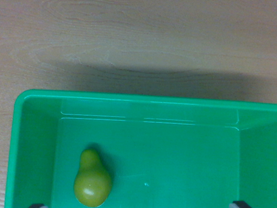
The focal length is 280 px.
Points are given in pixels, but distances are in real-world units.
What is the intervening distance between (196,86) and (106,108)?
18.9cm

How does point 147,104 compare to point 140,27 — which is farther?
point 140,27

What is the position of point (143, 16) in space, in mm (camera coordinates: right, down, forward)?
(10, -170, 543)

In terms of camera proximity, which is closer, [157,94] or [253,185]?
[253,185]

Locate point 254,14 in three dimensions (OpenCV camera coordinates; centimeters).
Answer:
(22.9, -17.6, 55.1)

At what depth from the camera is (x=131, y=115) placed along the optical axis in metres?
0.492

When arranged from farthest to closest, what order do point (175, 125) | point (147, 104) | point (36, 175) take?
1. point (175, 125)
2. point (36, 175)
3. point (147, 104)

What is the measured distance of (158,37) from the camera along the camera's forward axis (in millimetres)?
540

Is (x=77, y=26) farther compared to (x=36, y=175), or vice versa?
(x=77, y=26)

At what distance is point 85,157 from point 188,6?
0.347 metres

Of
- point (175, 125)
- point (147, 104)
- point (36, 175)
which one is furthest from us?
point (175, 125)

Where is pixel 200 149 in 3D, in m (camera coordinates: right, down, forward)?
(0.116, 0.085, 0.520)

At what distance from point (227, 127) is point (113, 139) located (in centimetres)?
21.7

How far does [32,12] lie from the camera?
536 mm

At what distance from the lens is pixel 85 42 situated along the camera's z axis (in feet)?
1.755

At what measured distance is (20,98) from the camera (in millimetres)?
389

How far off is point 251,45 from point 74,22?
34.5cm

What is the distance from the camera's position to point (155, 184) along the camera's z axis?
511 millimetres

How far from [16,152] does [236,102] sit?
0.317 m

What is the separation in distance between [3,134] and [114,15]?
12.01 inches

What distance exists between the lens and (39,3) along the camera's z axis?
538mm

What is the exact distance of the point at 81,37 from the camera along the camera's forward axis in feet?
1.756

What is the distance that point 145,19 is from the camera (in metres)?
0.542
